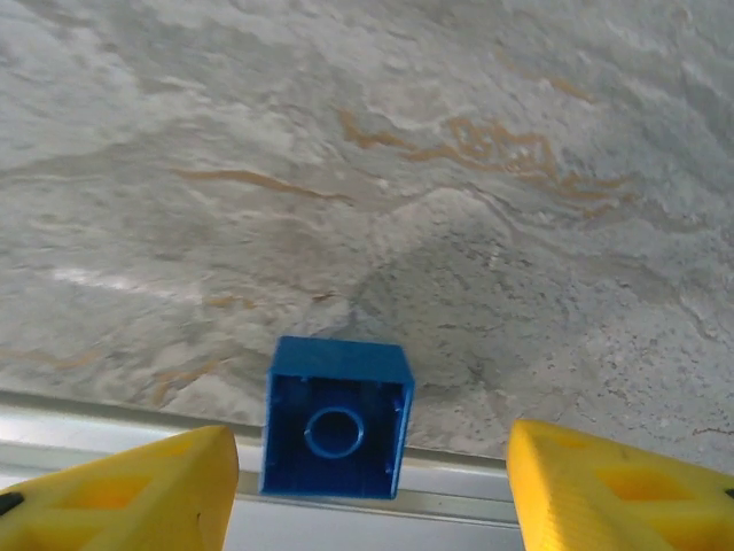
I want the one farther from the camera, the aluminium rail near (482, 534) or the small blue lego near (335, 416). -> The aluminium rail is the farther one.
How much distance separates the camera from the point at (395, 440), in centimetres? -> 10cm, roughly.
Tell me the distance between the small blue lego near (335, 416) and the aluminium rail near (482, 534). Use centimetres. -> Looks like 7cm.
Can you tell how far the point at (668, 146) is from the camera, in centimetres? -> 11cm from the camera.
I need the actual distance from the point at (668, 146) to the point at (606, 240), not the on-screen one. Use centimetres. -> The distance is about 3cm.
From the viewpoint of this shot, is the point at (161, 280) under 17cm away? Answer yes or no. -> Yes.
Let me check the distance from the point at (395, 440) to the point at (392, 132). Use centimetres. -> Close to 7cm.
